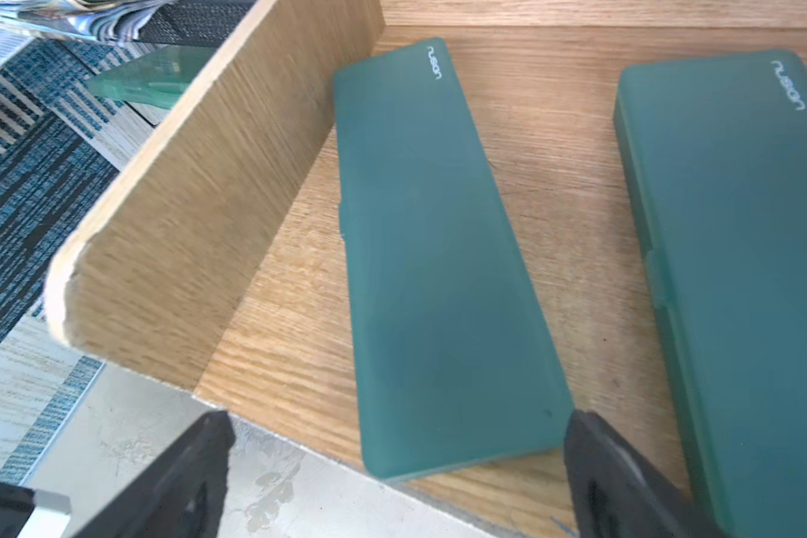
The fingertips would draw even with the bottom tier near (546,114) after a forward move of 15.6 centimeters.
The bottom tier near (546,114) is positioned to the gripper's right.
